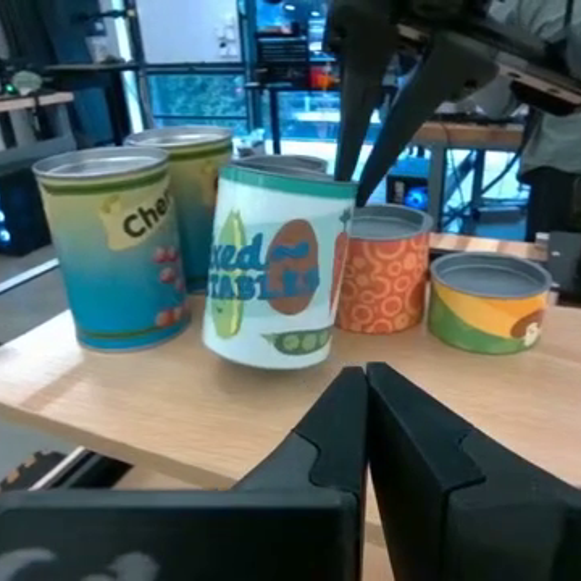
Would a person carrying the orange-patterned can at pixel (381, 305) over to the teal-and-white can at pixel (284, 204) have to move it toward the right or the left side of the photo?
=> Left.
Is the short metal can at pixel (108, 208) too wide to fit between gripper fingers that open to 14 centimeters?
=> No.
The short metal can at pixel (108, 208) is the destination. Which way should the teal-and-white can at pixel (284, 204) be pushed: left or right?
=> Left.
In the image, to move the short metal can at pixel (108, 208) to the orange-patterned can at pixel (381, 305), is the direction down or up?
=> Down.
